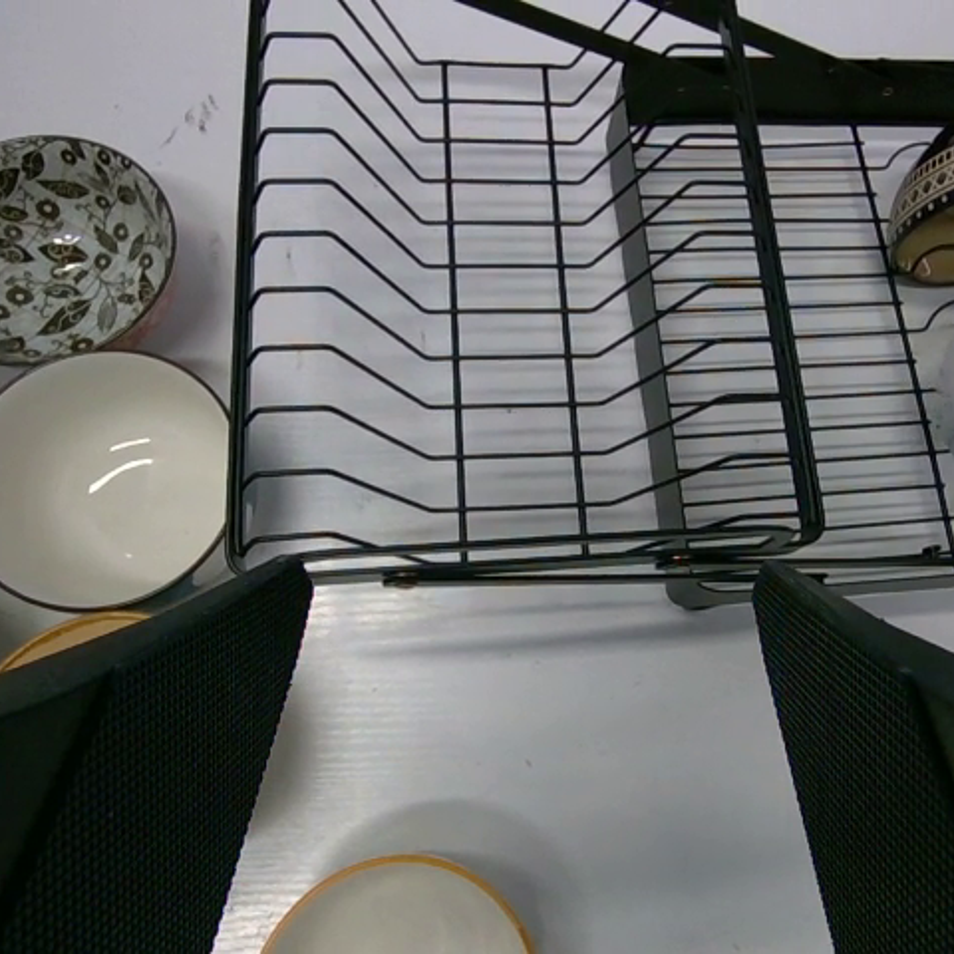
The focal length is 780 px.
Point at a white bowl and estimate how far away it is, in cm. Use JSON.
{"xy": [92, 466], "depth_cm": 36.6}
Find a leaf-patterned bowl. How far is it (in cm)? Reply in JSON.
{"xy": [52, 239], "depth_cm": 39.3}
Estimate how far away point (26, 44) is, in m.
0.439
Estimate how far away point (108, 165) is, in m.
0.371
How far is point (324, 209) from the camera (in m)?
0.433
